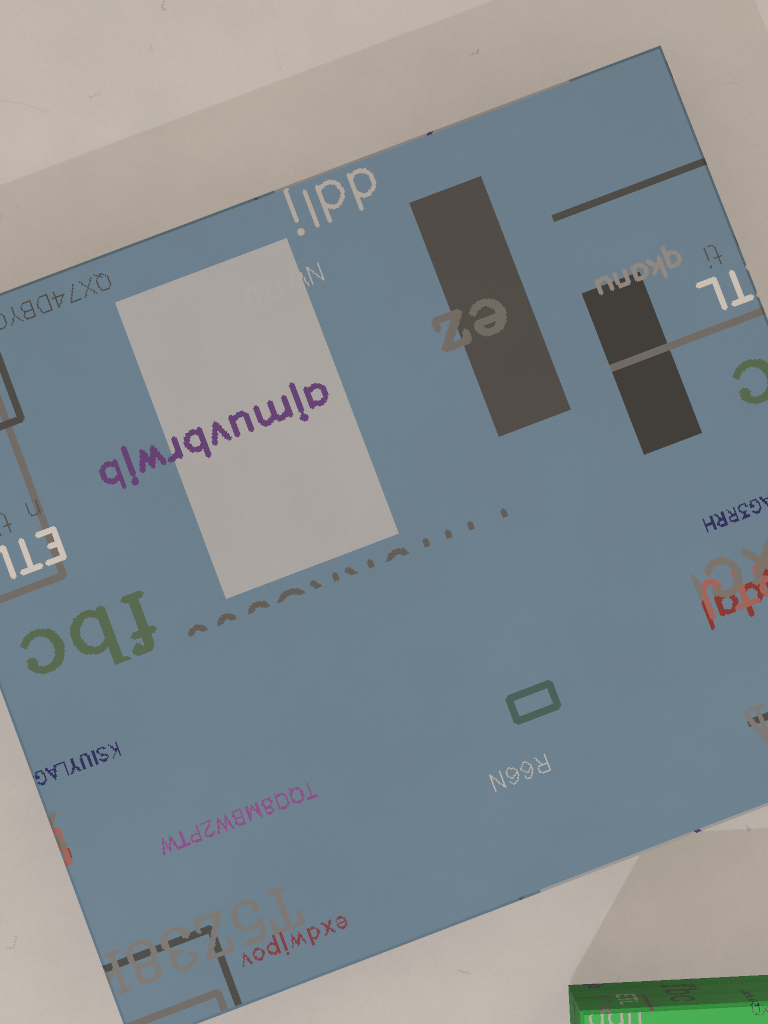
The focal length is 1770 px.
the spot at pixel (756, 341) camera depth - 407 mm
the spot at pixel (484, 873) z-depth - 401 mm
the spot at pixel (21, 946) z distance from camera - 426 mm
